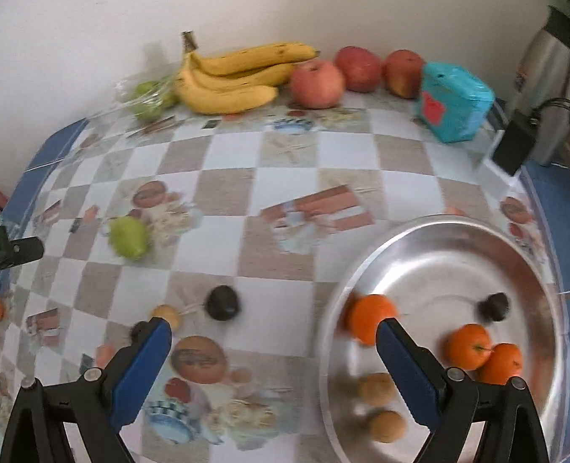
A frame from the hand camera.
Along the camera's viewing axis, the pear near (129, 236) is 8.5 in out.
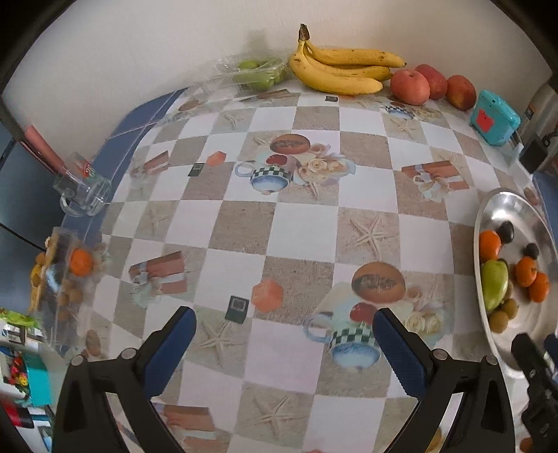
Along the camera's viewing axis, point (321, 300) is 7.2 in out.
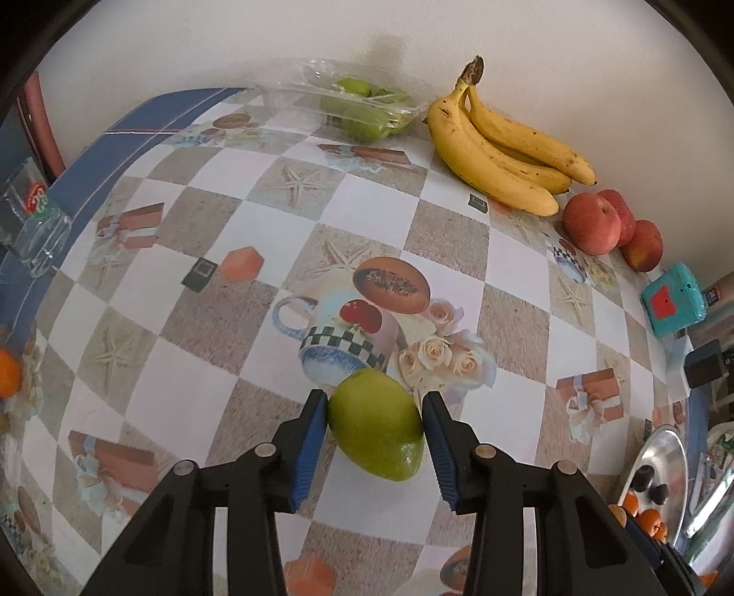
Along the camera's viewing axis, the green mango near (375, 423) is 4.4 in out.
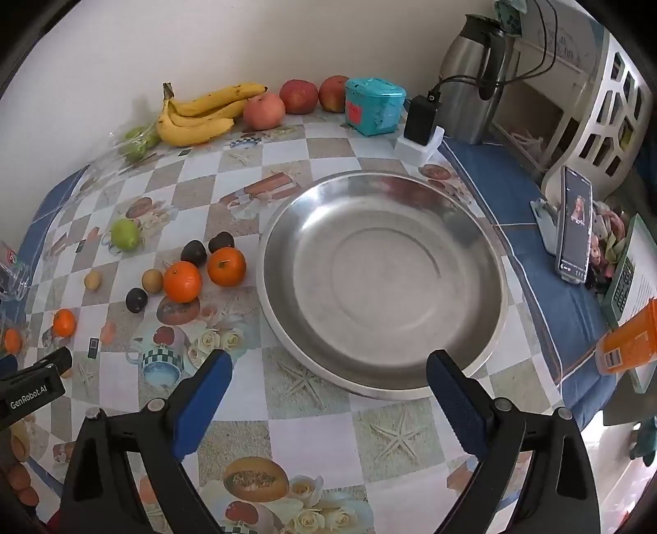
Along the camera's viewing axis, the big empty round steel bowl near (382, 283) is 9.2 in out.
